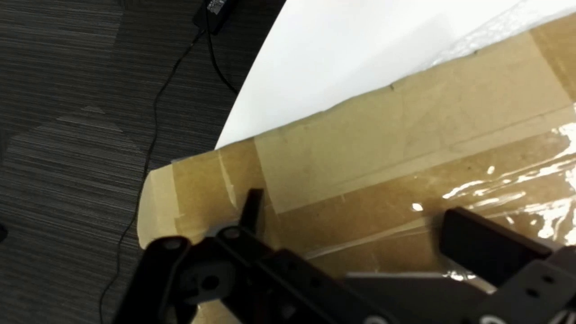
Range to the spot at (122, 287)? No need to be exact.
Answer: ~105 cm
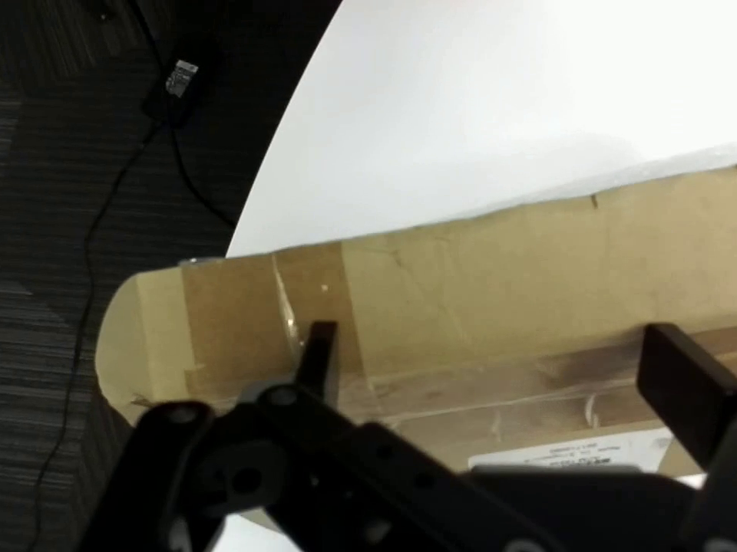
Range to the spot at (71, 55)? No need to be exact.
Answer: ~127 cm
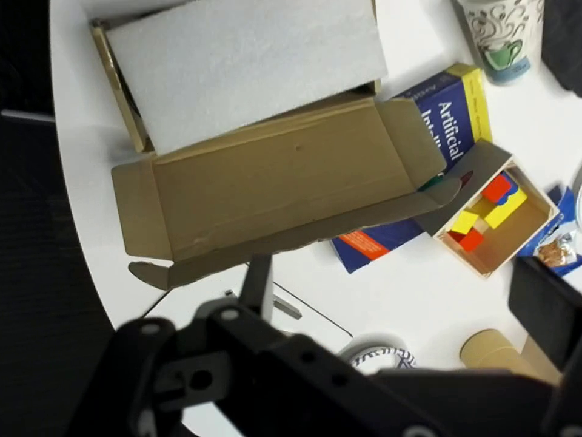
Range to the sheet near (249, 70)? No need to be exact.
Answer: ~41 cm
